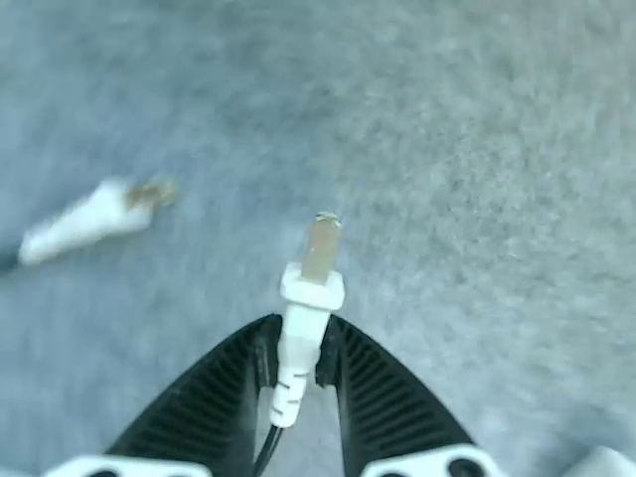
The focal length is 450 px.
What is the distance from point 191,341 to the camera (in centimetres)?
16.5

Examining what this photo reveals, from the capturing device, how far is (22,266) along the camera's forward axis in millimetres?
159

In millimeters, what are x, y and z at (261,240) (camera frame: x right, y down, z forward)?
(-24, 1, 161)

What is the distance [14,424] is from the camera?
168mm

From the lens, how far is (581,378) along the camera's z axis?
17.5cm

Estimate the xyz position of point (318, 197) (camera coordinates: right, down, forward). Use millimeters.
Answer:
(-4, -15, 159)

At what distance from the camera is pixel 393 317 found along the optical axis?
0.167 m

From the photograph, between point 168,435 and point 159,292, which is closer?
point 168,435

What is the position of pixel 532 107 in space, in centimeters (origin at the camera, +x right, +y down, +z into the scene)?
(7.1, -4.6, 15.7)

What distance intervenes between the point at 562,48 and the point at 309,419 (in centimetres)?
16.2

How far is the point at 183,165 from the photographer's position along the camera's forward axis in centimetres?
15.5

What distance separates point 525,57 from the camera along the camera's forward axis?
15.5cm

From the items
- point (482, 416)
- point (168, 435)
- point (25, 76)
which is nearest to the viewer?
point (168, 435)

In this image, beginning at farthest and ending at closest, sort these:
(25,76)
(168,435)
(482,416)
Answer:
(482,416) → (25,76) → (168,435)

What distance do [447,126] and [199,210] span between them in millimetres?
92

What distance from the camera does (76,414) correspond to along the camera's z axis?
16.8cm

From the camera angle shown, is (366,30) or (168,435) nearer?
(168,435)

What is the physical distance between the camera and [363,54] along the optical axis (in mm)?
152

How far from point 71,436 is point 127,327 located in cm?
5.0

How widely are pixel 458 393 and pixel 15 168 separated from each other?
178mm

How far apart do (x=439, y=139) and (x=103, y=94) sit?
0.115 meters

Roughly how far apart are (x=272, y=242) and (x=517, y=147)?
0.306 feet

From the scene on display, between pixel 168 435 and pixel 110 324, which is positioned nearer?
pixel 168 435
